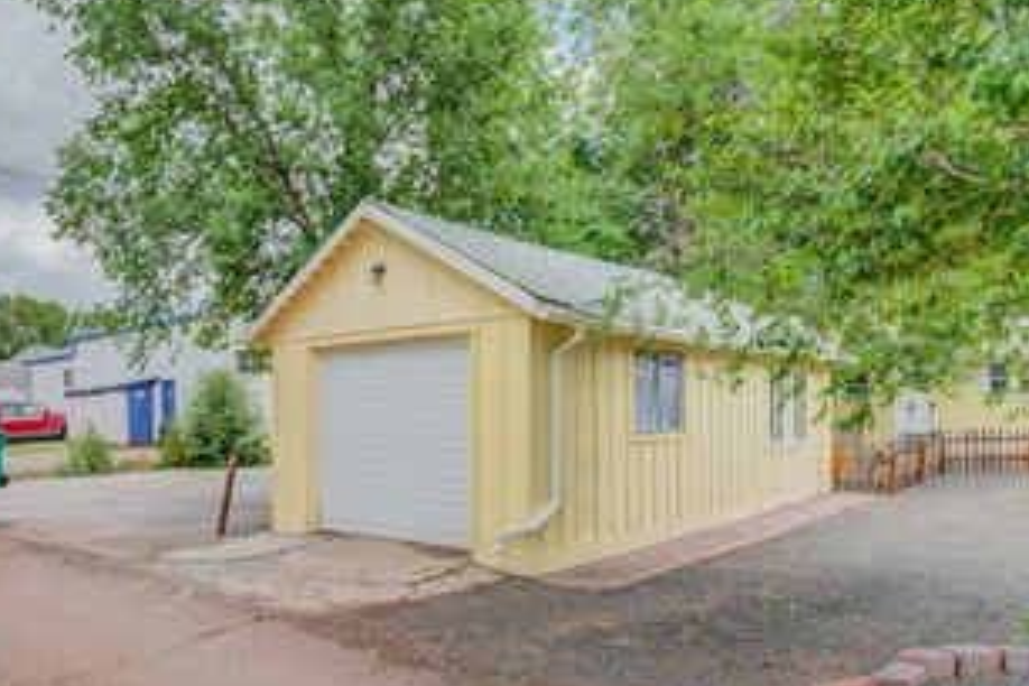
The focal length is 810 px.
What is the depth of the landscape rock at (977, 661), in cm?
467.2
